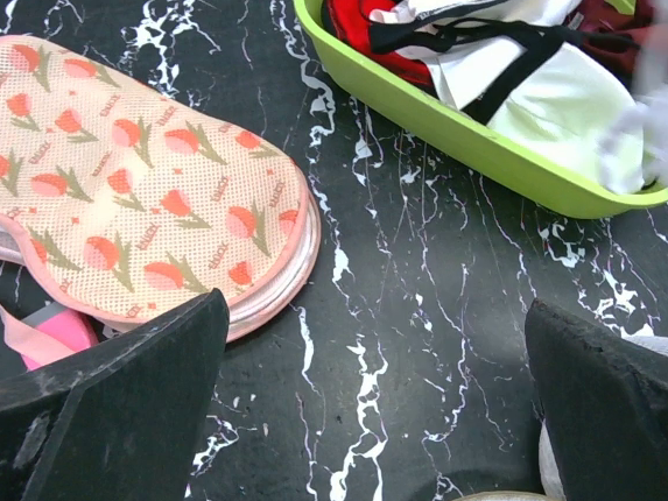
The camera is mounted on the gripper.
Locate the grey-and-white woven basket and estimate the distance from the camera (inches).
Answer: I don't see a grey-and-white woven basket.
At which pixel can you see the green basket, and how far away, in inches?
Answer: (443,119), 15 in
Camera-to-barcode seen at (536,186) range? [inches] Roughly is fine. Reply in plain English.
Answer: No barcode in view, so I can't say.
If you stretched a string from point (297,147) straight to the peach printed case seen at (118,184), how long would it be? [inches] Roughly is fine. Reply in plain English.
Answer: Around 6 in, point to point.
